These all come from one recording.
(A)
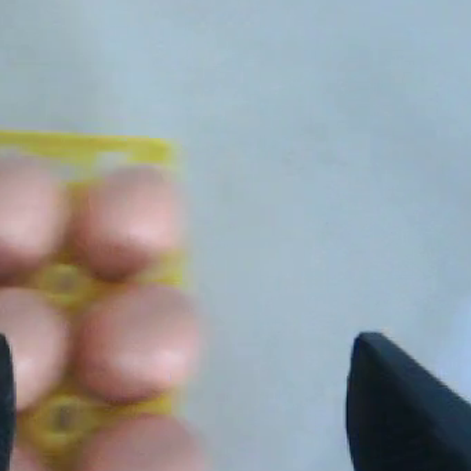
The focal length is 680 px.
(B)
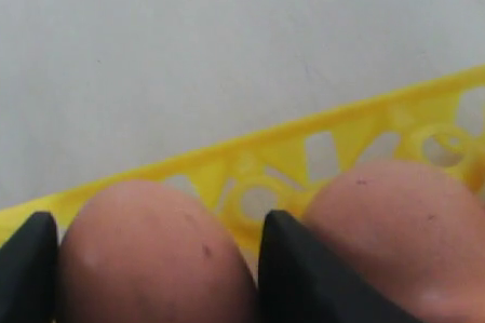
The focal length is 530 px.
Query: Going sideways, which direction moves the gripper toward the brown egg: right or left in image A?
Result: left
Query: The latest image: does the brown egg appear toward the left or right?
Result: left
